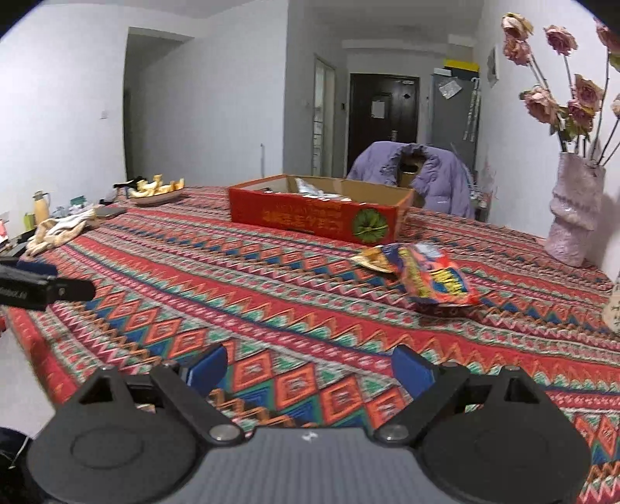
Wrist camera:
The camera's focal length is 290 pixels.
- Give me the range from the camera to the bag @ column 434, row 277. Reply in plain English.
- The bag @ column 434, row 277 has a depth from the camera of 308 mm.
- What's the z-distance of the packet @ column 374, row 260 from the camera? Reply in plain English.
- The packet @ column 374, row 260 has a depth from the camera of 382 mm.
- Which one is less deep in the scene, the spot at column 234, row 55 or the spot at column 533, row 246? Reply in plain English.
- Out of the spot at column 234, row 55 and the spot at column 533, row 246, closest to the camera is the spot at column 533, row 246.
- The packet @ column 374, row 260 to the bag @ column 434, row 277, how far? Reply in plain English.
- The packet @ column 374, row 260 and the bag @ column 434, row 277 sit about 95 mm from each other.
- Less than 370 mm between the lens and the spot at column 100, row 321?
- yes
